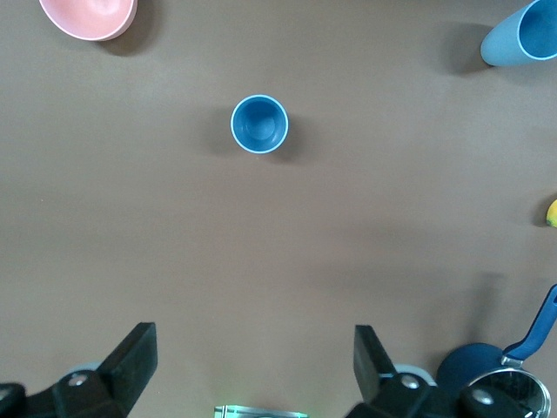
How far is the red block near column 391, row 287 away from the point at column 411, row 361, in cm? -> The camera can't see the red block from here.
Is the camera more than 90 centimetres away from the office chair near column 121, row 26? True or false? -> No office chair in view, so I can't say.
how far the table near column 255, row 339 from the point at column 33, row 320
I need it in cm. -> Best guess: 43.2 centimetres.
